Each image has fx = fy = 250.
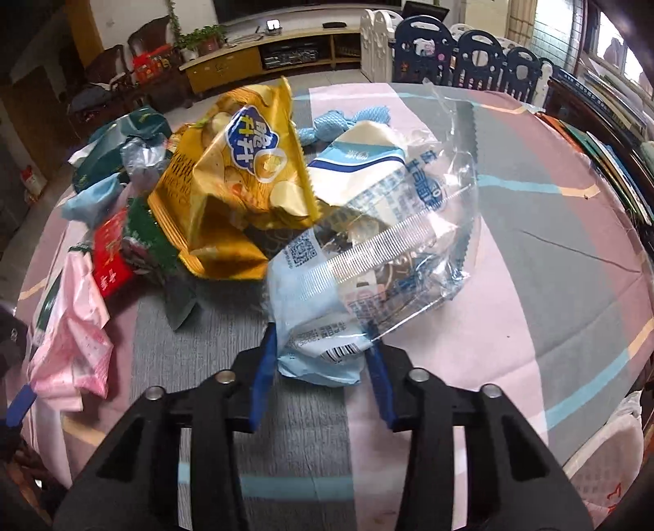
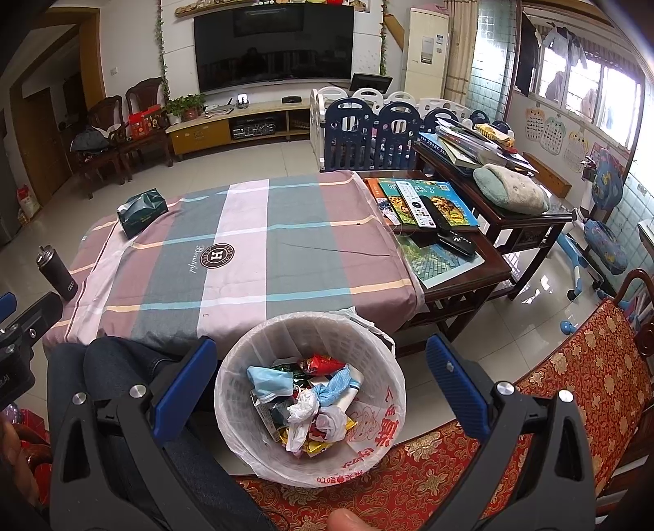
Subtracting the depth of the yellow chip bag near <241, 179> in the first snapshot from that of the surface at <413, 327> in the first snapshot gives 2.4cm.
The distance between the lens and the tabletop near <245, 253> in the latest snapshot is 53.9cm.
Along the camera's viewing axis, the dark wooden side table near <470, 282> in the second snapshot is 49.7cm out.
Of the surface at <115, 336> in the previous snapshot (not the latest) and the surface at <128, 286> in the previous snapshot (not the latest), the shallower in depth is the surface at <115, 336> in the previous snapshot (not the latest).
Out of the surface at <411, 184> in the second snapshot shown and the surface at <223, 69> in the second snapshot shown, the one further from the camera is the surface at <223, 69> in the second snapshot shown.
